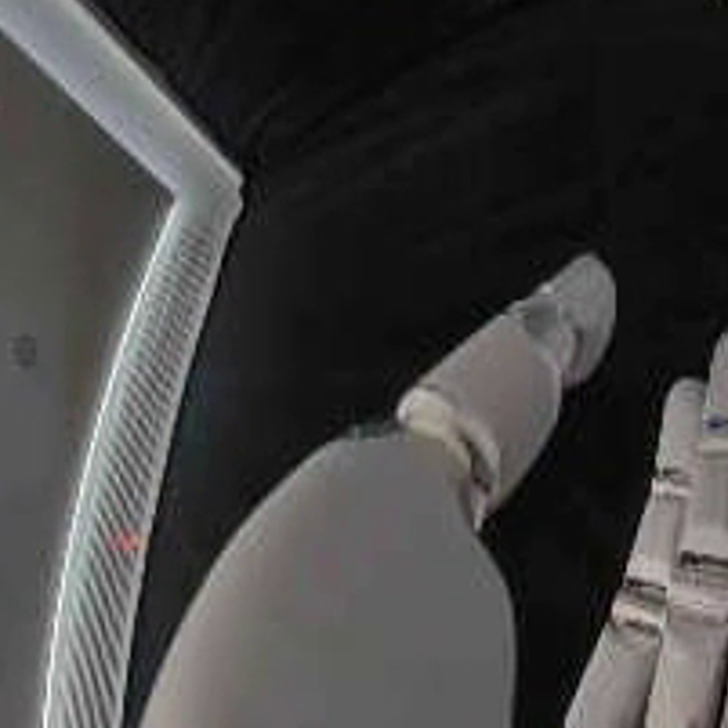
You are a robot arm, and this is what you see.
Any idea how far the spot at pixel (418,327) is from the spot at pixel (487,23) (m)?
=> Close to 0.88 meters.
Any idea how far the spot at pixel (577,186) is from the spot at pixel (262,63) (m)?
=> Close to 1.22 meters.
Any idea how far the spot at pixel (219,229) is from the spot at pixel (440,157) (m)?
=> Close to 0.98 meters.
